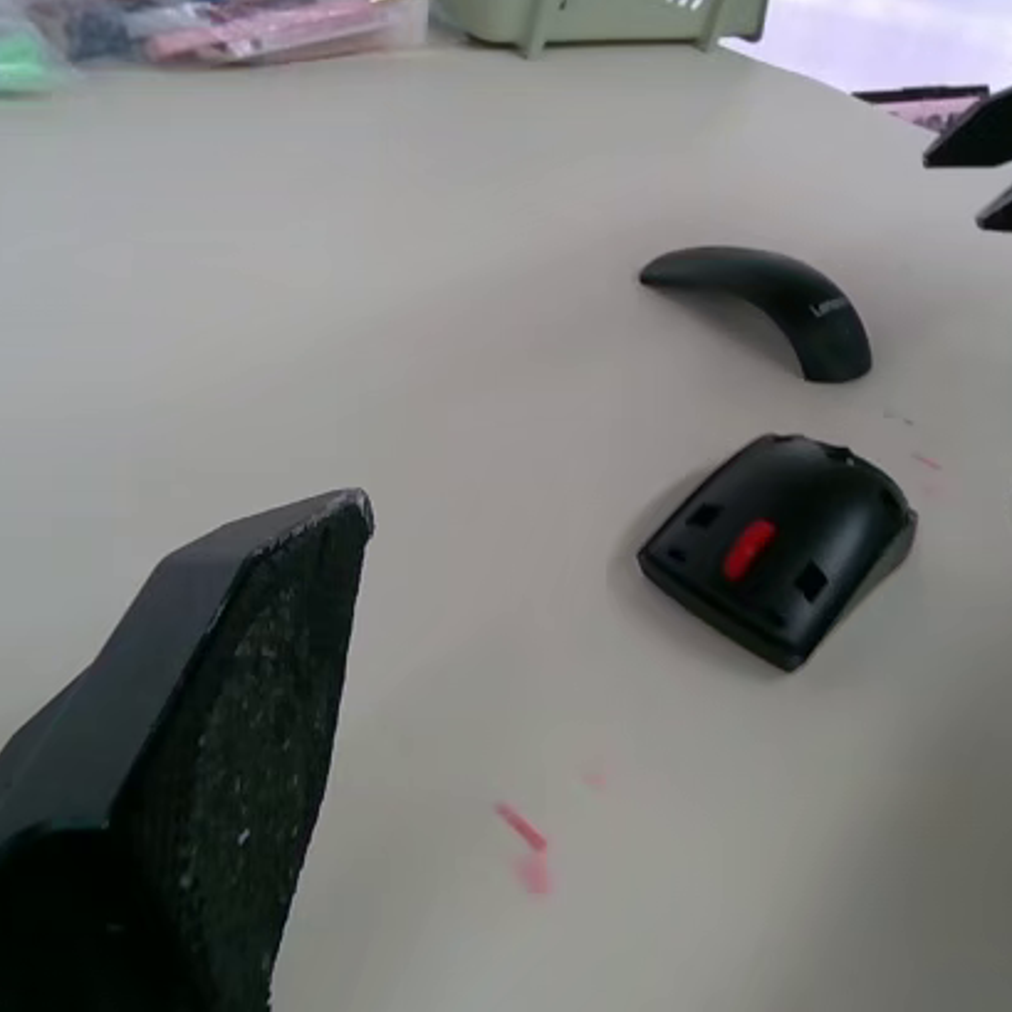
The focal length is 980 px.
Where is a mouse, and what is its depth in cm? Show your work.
Location: (795, 528)
Endpoints: (713, 476), (850, 606)
Size in the image = √((850 − 713)² + (606 − 476)²) = 189 px
True size ≈ 5.4 cm
Distance = focal length × true size / size in the image = 980 × 5.4 / 189 = 28.0 cm
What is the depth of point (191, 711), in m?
0.063
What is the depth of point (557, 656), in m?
0.249
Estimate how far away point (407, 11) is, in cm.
67.2
